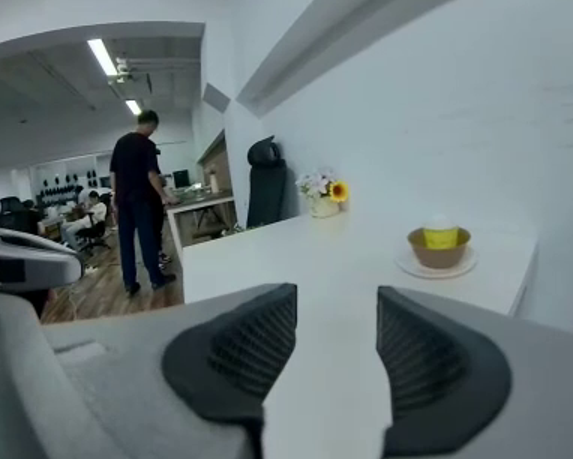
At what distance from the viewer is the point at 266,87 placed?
1.224 metres

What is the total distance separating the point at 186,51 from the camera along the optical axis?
9.278 feet

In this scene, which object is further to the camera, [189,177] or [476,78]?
[189,177]

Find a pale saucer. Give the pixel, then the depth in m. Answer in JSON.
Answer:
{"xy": [462, 267], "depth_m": 0.321}

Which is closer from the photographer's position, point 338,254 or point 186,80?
point 338,254

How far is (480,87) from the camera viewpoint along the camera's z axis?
11.97 inches

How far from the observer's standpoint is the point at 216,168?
3424 millimetres

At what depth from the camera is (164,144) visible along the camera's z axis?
4.676 metres

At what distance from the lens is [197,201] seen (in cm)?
251.7

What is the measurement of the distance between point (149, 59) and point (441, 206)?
4.244 metres

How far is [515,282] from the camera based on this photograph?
0.780 ft

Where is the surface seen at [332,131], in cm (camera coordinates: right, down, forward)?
(17.2, -38.4, 81.7)

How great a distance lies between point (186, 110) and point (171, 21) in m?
3.792

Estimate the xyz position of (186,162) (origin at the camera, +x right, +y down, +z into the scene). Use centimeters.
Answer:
(-225.3, -138.2, 484.1)

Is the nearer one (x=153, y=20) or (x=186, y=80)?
(x=153, y=20)

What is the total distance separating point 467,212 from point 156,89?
216.94 inches

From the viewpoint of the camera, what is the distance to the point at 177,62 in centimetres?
296.4

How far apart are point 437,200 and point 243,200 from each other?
1454 millimetres
